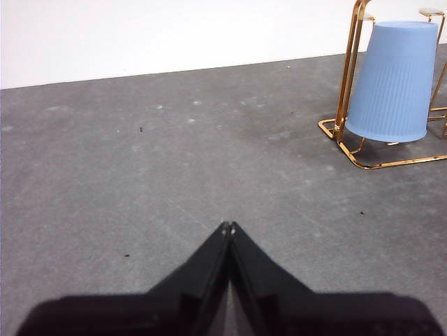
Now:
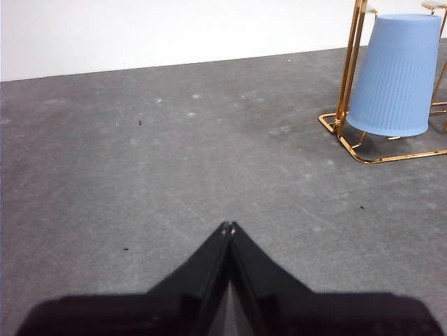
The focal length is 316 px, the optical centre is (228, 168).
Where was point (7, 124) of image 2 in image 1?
[9, 131]
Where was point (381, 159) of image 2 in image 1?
[381, 165]
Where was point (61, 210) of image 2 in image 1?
[63, 216]
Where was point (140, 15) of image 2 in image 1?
[141, 22]
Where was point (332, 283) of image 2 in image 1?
[332, 289]
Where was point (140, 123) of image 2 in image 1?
[140, 130]
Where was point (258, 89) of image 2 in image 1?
[258, 96]
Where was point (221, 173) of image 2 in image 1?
[222, 179]
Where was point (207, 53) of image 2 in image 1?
[208, 60]
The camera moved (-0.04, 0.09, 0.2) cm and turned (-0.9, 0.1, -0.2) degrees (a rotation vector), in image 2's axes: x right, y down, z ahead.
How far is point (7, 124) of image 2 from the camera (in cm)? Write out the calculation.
Same point in image 1: (9, 131)
Lens distortion: small
Without the rotation = (9, 131) rotated by (0.9, -0.1, 0.2) degrees = (8, 125)
Shift in x = 8 − 7 = 1 px, too small to triangulate
Depth ≈ 48.7 cm
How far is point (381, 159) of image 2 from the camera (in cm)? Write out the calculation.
Same point in image 1: (381, 165)
Lens distortion: small
Without the rotation = (381, 165) rotated by (0.9, -0.1, 0.2) degrees = (380, 161)
Shift in y = 161 − 159 = 2 px, too small to triangulate
Depth ≈ 36.5 cm
